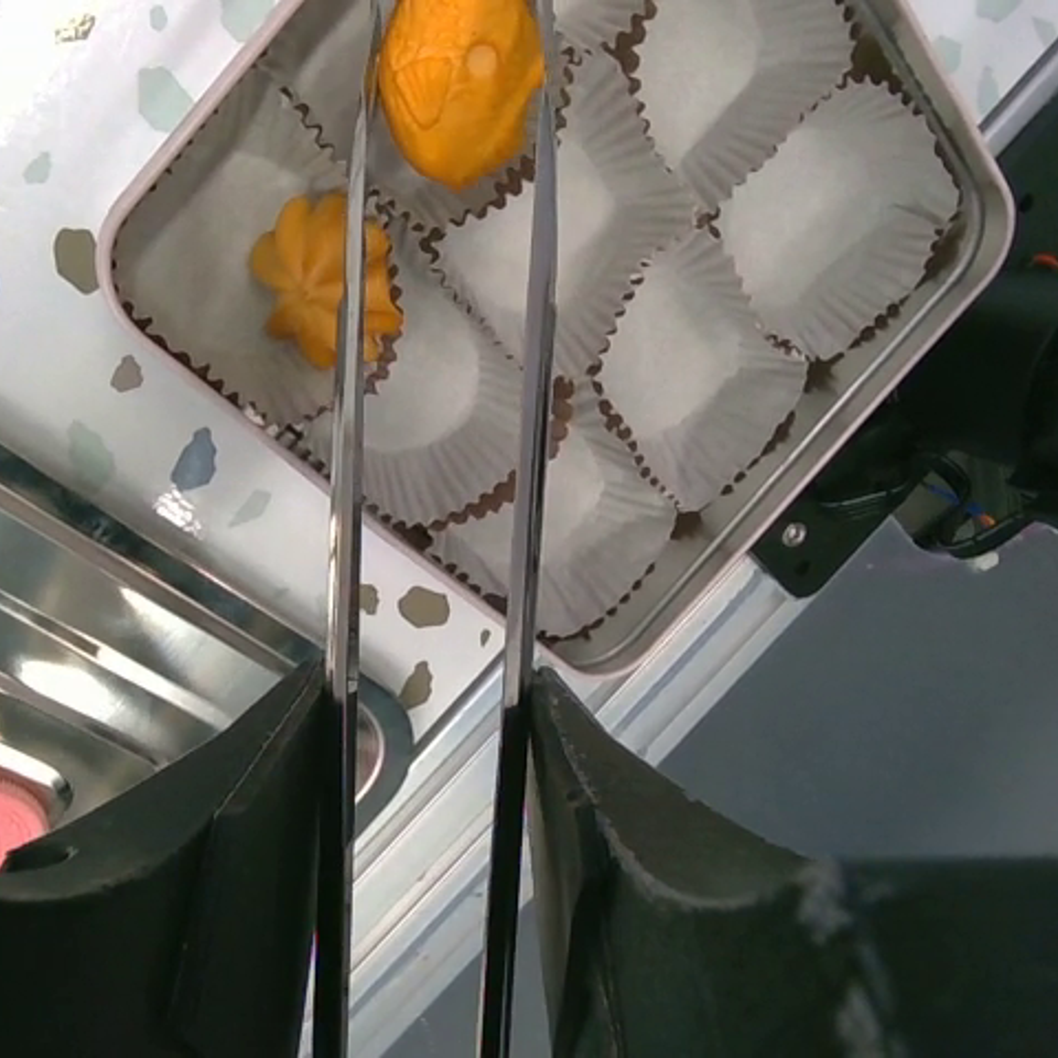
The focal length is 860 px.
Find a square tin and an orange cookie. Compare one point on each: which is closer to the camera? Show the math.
Square tin: at (953, 159), depth ≈ 23.8 cm
Orange cookie: at (457, 76), depth ≈ 17.9 cm
Compare the depths: 17.9 < 23.8
Closer to the camera: orange cookie
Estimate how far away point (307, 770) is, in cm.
11.5
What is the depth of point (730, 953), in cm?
4.4
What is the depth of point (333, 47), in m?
0.198
